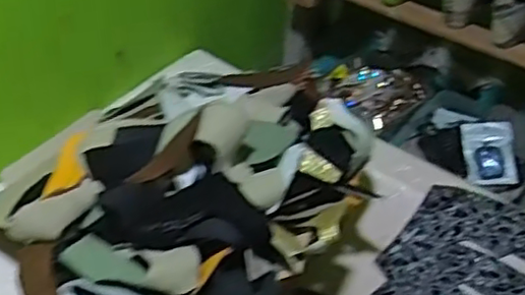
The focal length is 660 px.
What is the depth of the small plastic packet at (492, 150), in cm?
99.5
